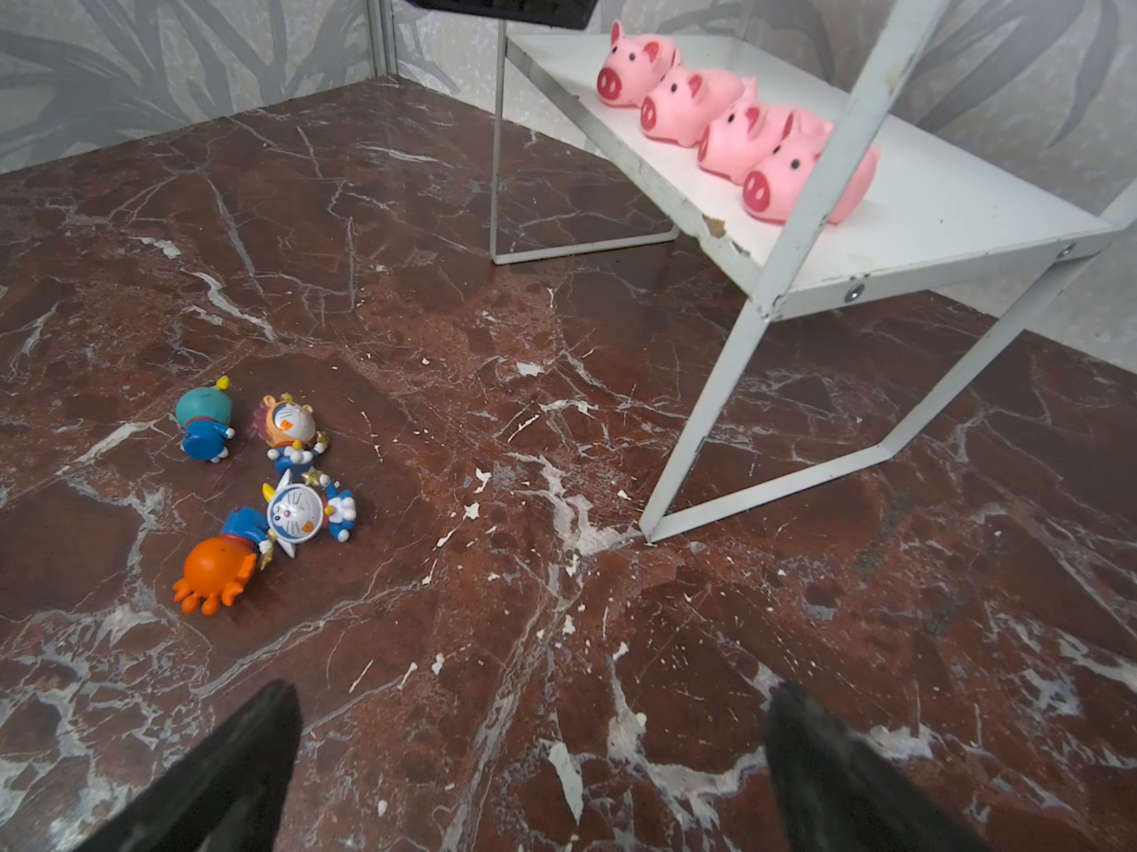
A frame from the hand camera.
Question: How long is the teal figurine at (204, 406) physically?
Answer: about 4.2 cm

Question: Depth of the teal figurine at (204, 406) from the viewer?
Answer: about 28.7 cm

